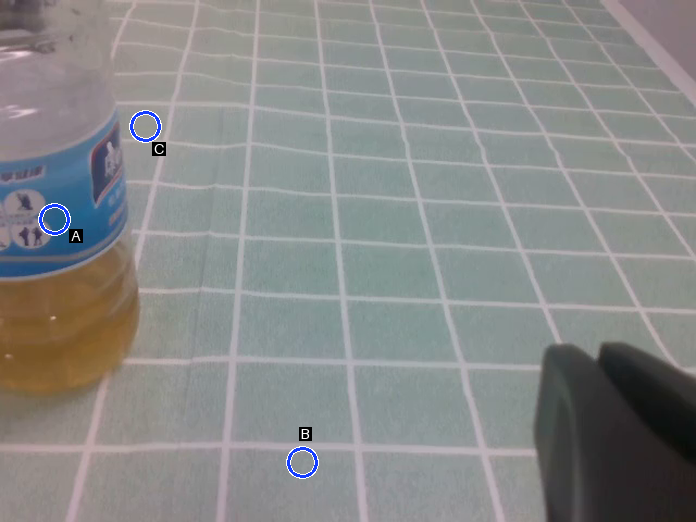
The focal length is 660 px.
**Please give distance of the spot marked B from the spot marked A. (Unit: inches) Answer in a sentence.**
A string stretched from the spot marked B to the spot marked A would measure 5.2 in.

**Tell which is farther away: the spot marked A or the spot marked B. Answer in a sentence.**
Depth comparison of the spot marked A and the spot marked B: the farther is the spot marked B.

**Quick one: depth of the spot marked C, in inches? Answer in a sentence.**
The depth of the spot marked C is 17.6 in.

